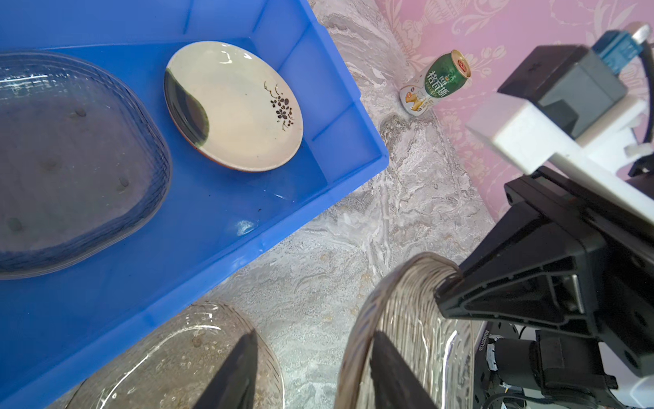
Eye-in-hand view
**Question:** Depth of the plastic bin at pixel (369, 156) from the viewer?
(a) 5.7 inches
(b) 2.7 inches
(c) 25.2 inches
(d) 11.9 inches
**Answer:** d

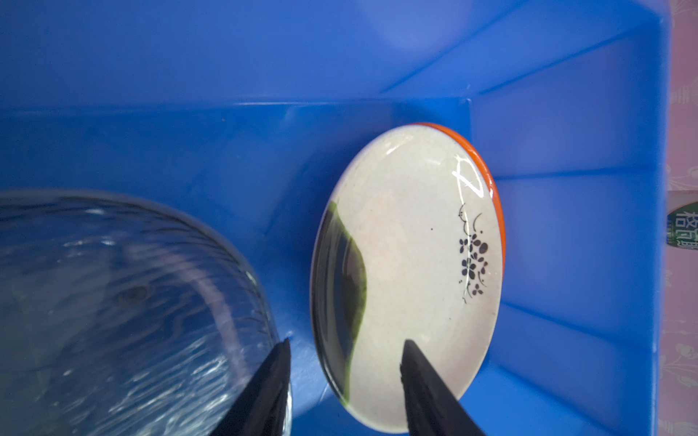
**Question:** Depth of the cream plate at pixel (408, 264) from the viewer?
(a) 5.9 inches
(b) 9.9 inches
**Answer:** a

